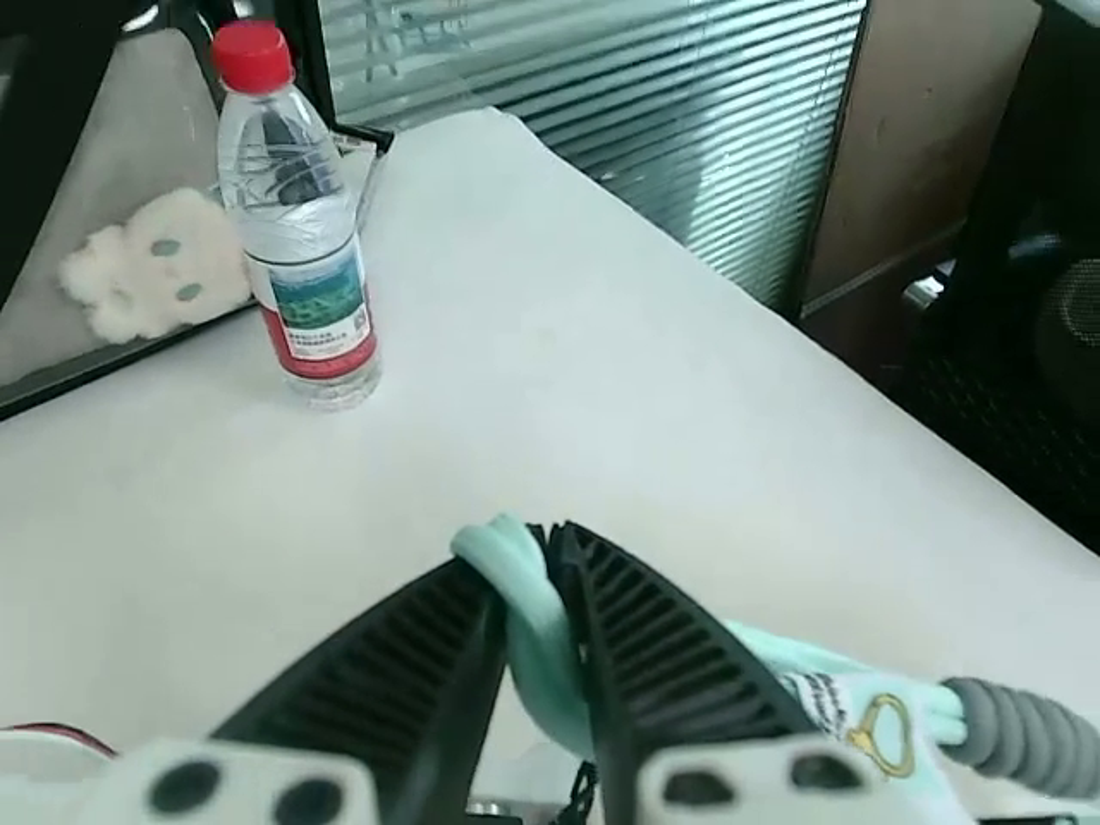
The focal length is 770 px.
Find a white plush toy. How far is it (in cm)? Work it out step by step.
Position in the image: (146, 258)
Endpoints: (129, 219), (182, 325)
Span in the image = √((182 − 129)² + (325 − 219)²) = 119 px
Real span ≈ 6.8 cm
Depth = focal length × real span ÷ span in the image = 770 × 6.8 ÷ 119 = 44.0 cm
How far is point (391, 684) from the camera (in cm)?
9.0
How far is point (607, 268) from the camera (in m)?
0.625
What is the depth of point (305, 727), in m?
0.083
